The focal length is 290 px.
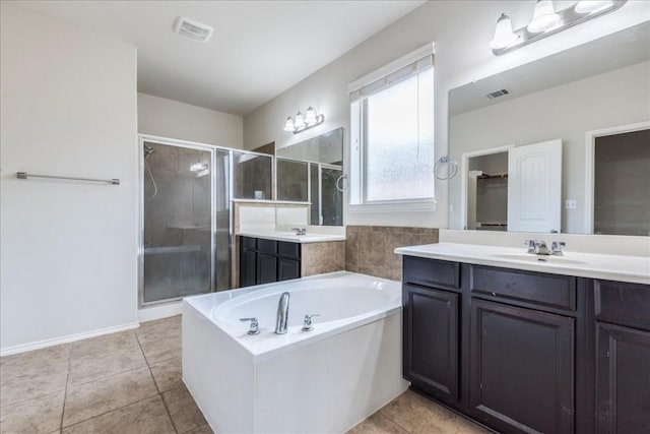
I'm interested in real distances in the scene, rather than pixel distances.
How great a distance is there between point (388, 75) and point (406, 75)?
168 mm

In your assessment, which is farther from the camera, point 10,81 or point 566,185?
point 10,81

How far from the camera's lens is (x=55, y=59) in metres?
2.34

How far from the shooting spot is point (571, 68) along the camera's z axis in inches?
59.6

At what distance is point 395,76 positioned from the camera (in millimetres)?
2318

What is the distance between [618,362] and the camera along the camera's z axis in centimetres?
101

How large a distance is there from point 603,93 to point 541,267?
3.20 feet

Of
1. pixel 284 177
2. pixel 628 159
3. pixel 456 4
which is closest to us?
pixel 628 159

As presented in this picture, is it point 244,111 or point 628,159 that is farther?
point 244,111

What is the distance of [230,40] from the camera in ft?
8.38

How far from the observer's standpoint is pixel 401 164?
2367mm

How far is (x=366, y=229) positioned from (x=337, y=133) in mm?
968

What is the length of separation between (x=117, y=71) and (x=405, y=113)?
253 centimetres

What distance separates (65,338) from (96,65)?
2.29 m

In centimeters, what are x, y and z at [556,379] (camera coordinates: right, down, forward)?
(89, 63, 114)

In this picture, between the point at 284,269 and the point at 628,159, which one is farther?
the point at 284,269

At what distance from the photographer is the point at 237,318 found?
174 centimetres

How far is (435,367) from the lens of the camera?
5.01 ft

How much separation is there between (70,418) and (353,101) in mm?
2819

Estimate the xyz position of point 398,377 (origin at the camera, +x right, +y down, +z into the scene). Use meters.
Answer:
(0.42, 0.91, 1.66)

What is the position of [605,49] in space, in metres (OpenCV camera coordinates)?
(1.36, -0.81, 1.42)

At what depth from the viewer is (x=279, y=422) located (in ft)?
3.76

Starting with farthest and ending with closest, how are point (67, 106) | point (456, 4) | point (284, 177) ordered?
point (284, 177), point (67, 106), point (456, 4)
